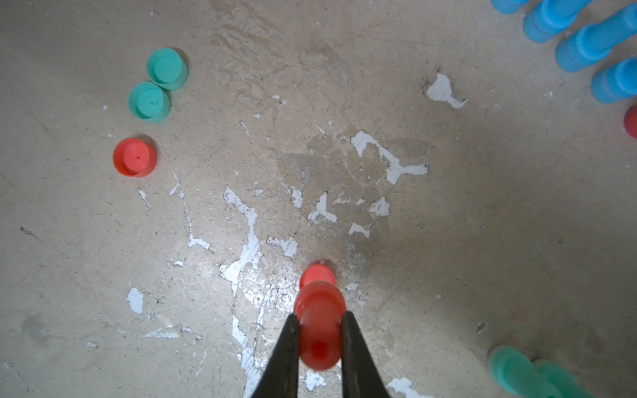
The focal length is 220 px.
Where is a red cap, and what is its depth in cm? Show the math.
Position in the image: (133, 154)
Edge pixels: (112, 157), (156, 157)
Span in pixels = 156 - 112 = 44 px
Physical span ~ 3.0 cm
Depth = focal length * physical span / span in pixels = 220 * 3.0 / 44 = 15.0 cm
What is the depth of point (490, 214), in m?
0.170
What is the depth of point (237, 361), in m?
0.164
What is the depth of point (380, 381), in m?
0.062
